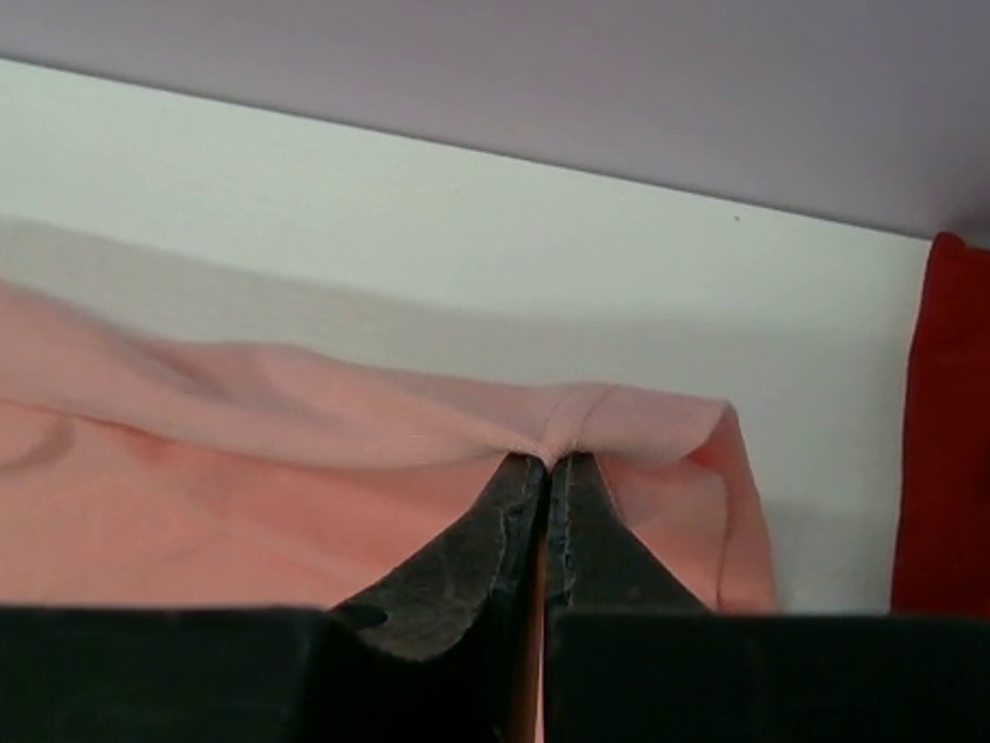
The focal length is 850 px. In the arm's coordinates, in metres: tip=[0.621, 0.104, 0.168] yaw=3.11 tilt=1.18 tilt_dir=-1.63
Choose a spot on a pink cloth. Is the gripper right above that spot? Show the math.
Pink cloth: pixel (68, 458)
Going straight down, the gripper lands at: (548, 538)
Error right in the picture ≈ -0.162 m
Error up in the picture ≈ 0.025 m
Picture right, in the arm's axes = (cos(yaw), sin(yaw)) = (cos(3.11), sin(3.11)) = (-1.000, 0.032)
Picture up, in the arm's axes = (-sin(yaw), cos(yaw)) = (-0.032, -1.000)
Move = error right · picture right + error up · picture up = -0.162 · (-1.000, 0.032) + 0.025 · (-0.032, -1.000) = (0.161, -0.030) m
Goal = tip + move = (0.621, 0.104) + (0.161, -0.030) = (0.782, 0.074) m
Distance to move = √(0.161² + (-0.030)²) = 0.164 m
Lined up (within 0.02 m)? 0.164 ≥ 0.02, so no
